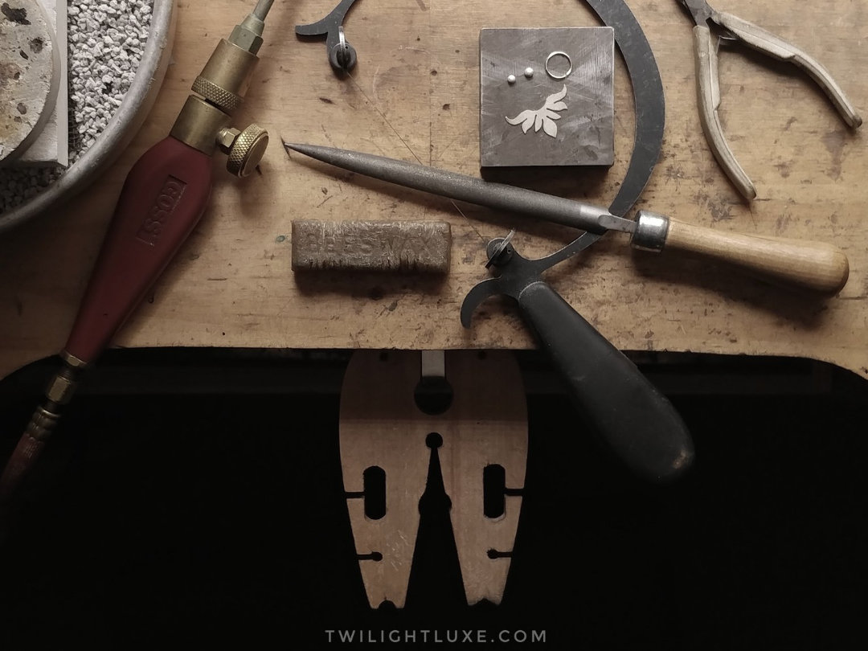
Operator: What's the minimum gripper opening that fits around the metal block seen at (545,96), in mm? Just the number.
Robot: 68
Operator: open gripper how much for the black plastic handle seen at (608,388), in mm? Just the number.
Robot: 33
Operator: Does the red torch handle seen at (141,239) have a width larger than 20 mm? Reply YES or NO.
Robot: YES.
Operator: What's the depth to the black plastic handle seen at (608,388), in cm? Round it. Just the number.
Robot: 51
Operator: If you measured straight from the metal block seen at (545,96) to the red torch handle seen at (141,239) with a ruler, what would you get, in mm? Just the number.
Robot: 209
